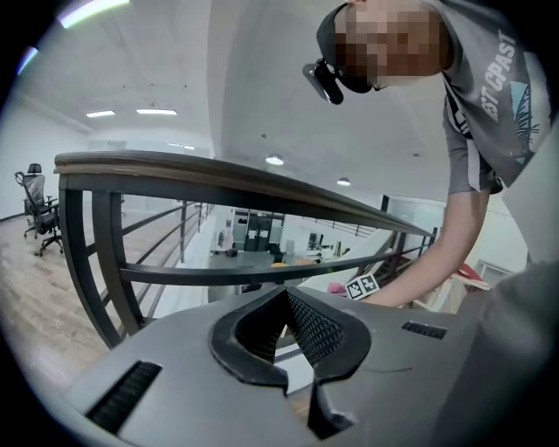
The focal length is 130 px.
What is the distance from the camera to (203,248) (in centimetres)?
192.4
